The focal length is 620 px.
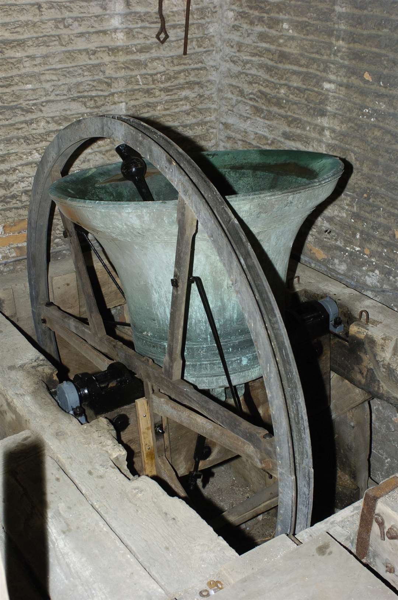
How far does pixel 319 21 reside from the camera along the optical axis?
2.93 meters

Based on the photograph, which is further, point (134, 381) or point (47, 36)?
point (47, 36)

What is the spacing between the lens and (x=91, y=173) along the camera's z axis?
100 inches

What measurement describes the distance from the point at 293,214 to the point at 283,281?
1.38 ft

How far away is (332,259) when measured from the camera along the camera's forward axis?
337 cm

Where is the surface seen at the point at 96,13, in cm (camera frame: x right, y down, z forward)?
(-53, -148, 317)

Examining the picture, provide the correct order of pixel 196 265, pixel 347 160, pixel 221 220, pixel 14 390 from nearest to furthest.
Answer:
pixel 221 220 → pixel 196 265 → pixel 14 390 → pixel 347 160

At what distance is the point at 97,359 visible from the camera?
2.70 m

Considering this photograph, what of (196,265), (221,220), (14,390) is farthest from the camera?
(14,390)

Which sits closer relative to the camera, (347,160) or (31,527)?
(31,527)

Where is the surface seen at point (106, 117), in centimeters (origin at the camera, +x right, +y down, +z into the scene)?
(-32, -62, 211)

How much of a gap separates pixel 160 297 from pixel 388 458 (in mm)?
1879

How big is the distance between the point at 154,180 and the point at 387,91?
110cm

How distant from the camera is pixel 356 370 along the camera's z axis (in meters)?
3.11

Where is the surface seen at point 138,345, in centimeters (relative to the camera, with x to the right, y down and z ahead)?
(-25, 19, 254)

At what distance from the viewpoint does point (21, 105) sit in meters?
3.15

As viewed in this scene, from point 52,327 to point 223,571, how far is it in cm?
183

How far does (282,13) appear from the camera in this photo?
3123 millimetres

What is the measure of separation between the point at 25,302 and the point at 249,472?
1559 mm

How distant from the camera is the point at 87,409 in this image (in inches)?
94.9

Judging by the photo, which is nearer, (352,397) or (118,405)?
(118,405)

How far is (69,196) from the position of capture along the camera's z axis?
91.7 inches

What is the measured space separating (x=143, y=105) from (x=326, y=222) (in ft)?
4.06
